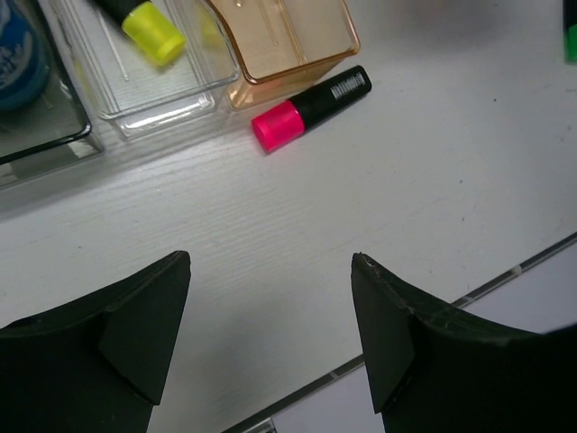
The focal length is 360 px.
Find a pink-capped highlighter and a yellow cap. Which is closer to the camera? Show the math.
Pink-capped highlighter: at (285, 122), depth ≈ 25.9 cm
Yellow cap: at (147, 26), depth ≈ 22.5 cm
Compare the depths: 22.5 < 25.9
Answer: yellow cap
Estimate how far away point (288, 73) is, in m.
0.207
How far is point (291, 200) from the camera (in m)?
0.277
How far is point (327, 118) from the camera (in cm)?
28.6
